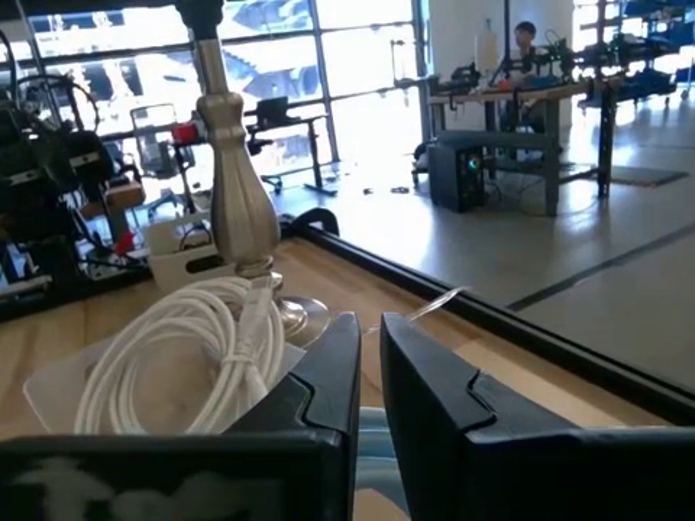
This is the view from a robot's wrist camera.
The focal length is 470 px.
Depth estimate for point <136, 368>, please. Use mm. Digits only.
348
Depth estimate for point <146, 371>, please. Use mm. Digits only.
473
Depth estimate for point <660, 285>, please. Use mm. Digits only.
2161
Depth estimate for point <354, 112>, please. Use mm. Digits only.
4520
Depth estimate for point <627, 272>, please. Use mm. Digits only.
2317
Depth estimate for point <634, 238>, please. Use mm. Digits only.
2676
